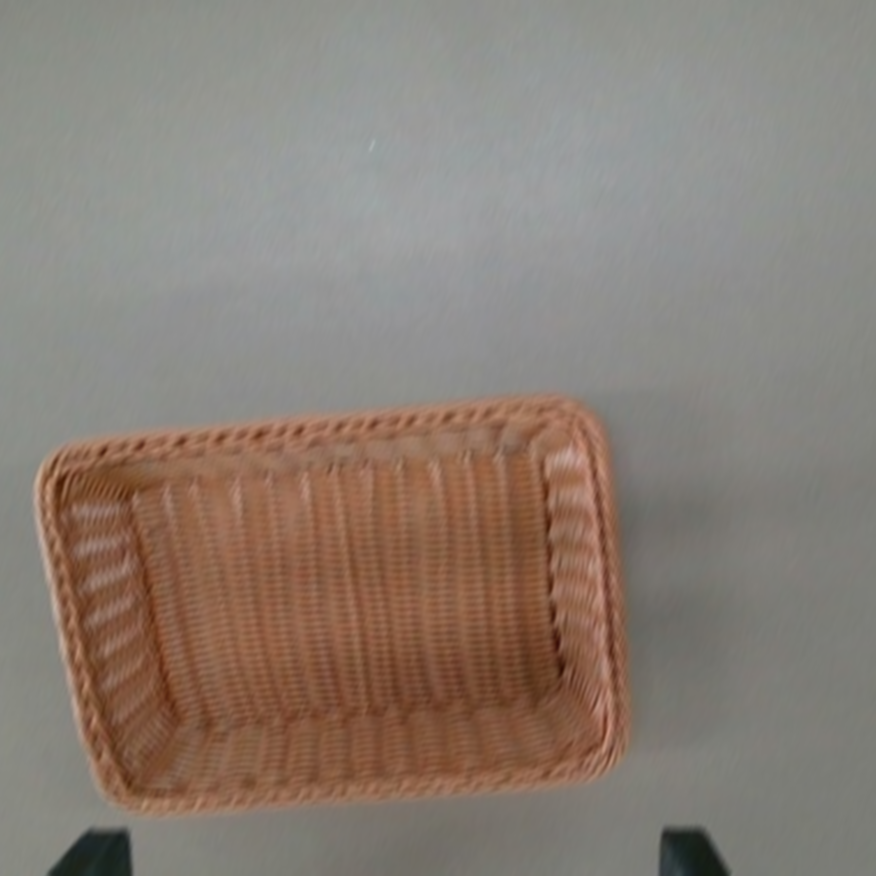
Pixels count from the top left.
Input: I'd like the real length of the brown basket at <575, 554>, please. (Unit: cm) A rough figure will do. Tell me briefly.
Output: 34cm, roughly.
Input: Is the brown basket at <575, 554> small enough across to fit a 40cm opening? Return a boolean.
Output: True
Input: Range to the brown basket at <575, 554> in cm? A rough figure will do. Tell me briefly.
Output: Somewhere near 56cm.
